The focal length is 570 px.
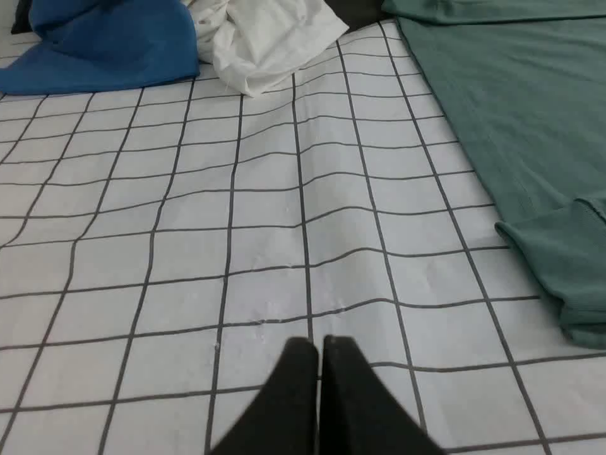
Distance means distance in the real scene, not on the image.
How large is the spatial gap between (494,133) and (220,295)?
0.237 meters

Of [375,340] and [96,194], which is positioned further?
[96,194]

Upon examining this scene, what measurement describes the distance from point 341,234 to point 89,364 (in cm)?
15.6

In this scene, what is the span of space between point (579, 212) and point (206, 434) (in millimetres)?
246

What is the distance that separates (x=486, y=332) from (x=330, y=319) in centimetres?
7.7

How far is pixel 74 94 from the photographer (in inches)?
21.59

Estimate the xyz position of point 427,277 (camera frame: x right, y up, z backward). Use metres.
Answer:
(0.068, -0.027, -0.310)

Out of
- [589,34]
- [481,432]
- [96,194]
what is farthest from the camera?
[589,34]

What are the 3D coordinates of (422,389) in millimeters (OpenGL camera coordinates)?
(54, -73, -256)

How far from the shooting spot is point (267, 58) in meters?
0.529

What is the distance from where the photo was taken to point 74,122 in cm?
50.0

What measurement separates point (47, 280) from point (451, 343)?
0.768 feet

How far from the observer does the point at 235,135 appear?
1.493 feet

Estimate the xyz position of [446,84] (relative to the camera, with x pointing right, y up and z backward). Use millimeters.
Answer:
(121, 120, -480)

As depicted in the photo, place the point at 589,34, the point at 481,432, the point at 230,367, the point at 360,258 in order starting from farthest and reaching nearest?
the point at 589,34, the point at 360,258, the point at 230,367, the point at 481,432

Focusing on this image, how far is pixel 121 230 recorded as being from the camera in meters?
0.370

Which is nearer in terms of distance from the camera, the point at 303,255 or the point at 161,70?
the point at 303,255

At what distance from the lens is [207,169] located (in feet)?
1.372

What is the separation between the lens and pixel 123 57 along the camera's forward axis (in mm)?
559

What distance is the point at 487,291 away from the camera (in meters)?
0.298

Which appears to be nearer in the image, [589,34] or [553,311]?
[553,311]

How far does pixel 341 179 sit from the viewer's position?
38.4 cm

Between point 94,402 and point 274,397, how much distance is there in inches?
8.36
